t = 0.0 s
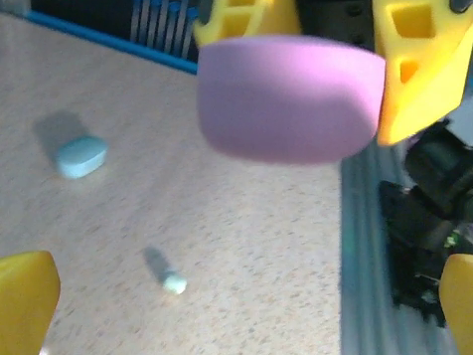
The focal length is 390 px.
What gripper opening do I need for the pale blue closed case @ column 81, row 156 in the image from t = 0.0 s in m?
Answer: 0.057
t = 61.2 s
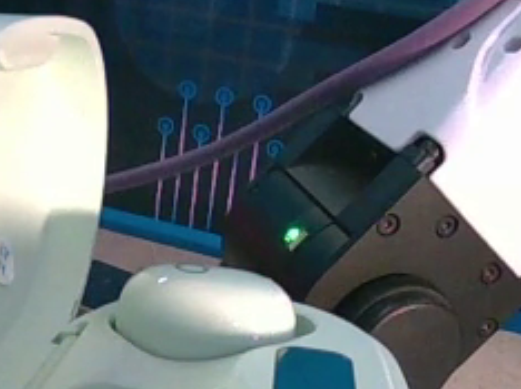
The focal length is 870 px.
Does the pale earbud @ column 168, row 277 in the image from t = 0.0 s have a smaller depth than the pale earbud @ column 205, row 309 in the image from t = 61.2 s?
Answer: no
